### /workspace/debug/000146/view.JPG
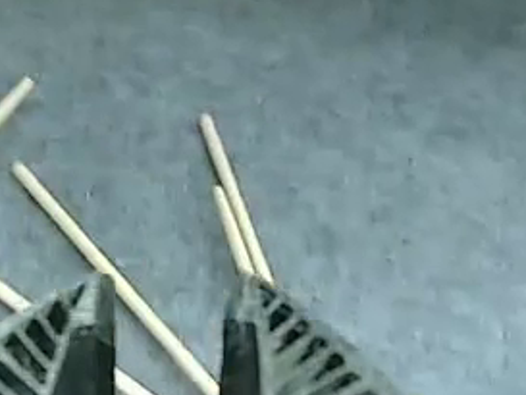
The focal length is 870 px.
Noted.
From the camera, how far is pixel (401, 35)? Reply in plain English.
It's roughly 42.4 cm from the lens.
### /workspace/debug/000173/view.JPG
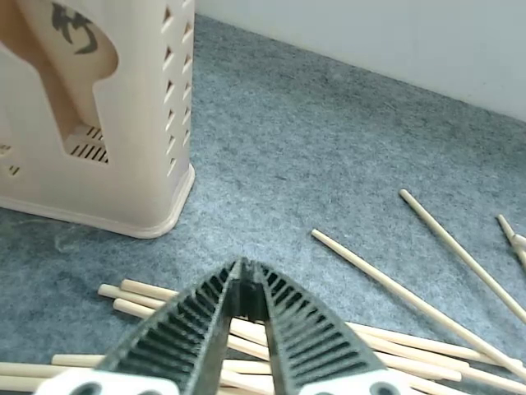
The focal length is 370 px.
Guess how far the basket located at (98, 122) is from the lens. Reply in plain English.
Roughly 17.8 cm from the viewpoint.
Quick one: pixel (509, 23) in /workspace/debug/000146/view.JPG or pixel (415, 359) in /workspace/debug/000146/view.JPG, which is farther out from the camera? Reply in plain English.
Pixel (509, 23) in /workspace/debug/000146/view.JPG is the more distant one.
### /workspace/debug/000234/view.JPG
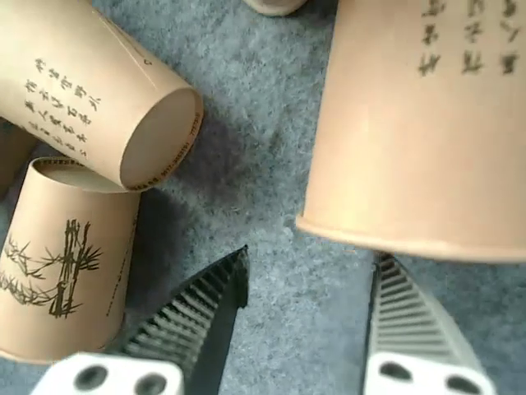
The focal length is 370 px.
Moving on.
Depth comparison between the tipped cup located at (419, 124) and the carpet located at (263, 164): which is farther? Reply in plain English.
That's the carpet.
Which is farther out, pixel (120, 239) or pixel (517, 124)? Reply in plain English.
Pixel (120, 239) sits farther back.
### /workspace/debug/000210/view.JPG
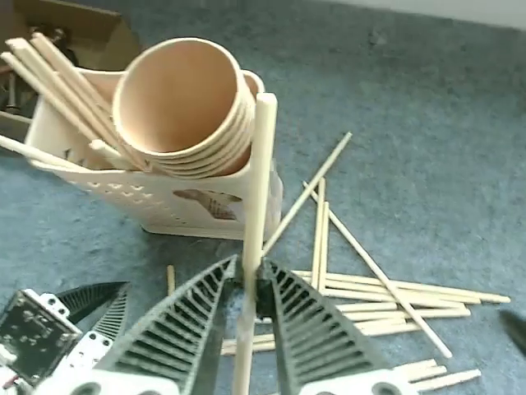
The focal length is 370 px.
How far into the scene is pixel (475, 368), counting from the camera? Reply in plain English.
Its depth is about 30.2 cm.
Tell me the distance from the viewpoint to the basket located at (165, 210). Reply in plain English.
Roughly 29.7 cm from the viewpoint.
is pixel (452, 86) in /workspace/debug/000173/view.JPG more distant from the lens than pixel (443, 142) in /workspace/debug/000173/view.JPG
yes
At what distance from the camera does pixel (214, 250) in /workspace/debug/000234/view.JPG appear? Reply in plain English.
It's 19.9 cm away.
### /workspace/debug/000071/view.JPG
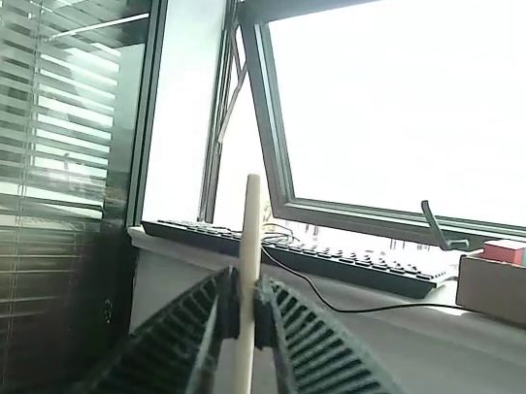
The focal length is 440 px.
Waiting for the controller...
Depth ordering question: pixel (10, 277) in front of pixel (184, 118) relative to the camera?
yes
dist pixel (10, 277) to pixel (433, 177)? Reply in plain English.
Straight line: 66.7 cm.
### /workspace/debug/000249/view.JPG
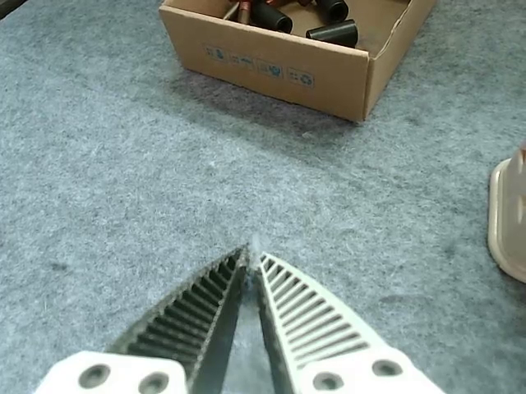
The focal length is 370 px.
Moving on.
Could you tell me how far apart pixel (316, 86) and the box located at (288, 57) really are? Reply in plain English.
It comes to 2.4 cm.
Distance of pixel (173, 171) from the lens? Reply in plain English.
Roughly 24.0 cm.
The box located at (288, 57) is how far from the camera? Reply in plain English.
Approximately 22.1 cm.
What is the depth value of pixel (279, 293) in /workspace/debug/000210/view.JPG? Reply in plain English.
Roughly 10.9 cm from the viewpoint.
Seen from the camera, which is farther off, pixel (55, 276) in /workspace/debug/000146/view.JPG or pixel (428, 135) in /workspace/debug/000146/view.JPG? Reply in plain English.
Pixel (428, 135) in /workspace/debug/000146/view.JPG is deeper.
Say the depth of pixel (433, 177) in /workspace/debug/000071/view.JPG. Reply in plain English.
72.2 cm or so.
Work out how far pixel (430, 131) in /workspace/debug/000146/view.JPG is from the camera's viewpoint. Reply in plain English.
Estimated at 40.1 cm.
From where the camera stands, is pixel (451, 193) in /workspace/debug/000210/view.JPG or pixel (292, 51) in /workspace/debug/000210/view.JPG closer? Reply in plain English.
The closer one is pixel (451, 193) in /workspace/debug/000210/view.JPG.
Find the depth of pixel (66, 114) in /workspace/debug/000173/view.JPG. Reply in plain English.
About 17.5 cm from the camera.
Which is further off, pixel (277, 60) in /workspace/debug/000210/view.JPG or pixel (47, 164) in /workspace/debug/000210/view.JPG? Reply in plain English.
Pixel (277, 60) in /workspace/debug/000210/view.JPG.
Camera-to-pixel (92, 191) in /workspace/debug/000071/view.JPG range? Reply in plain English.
73.1 cm from the camera.
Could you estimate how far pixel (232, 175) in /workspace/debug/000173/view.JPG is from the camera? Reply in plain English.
27.3 cm.
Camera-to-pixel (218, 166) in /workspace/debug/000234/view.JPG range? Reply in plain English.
About 18.7 cm from the camera.
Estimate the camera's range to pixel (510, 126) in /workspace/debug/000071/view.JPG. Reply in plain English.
About 64.5 cm from the camera.
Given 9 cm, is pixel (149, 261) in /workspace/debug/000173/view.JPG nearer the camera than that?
no
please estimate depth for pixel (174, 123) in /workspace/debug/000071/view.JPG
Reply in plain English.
I'd estimate 84.9 cm.
